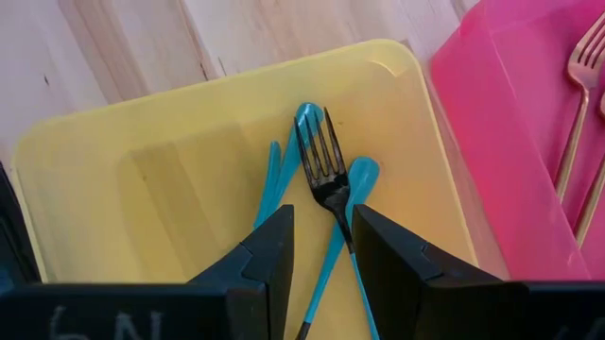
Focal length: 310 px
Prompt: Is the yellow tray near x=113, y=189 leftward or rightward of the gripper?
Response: left

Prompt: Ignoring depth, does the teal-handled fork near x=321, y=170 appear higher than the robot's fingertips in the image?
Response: yes

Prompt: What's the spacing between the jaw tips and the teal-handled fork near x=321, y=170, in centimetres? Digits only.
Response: 9.6

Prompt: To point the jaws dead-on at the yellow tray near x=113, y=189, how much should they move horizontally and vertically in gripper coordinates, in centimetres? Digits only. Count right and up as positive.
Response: -12.9, -2.4

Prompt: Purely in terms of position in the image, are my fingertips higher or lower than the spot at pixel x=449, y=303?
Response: higher

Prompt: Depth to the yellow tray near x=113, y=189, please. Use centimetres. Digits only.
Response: 19.2

